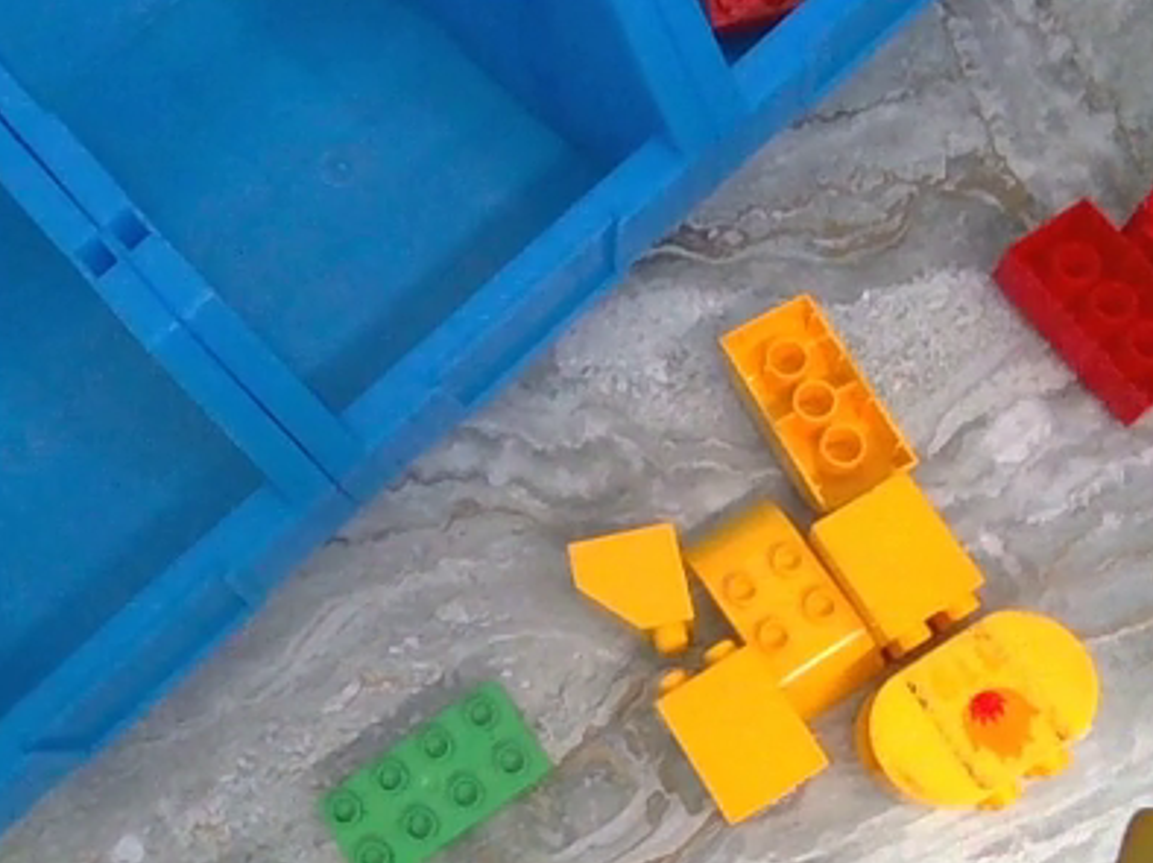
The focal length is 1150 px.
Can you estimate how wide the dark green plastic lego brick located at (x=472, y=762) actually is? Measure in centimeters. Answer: About 3.1 cm, judging by the image.
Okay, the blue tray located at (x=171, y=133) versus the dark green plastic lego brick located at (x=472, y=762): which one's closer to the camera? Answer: Pretty sure it's the dark green plastic lego brick.
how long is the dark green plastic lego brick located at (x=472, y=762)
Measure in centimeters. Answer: 6.4 cm or so.
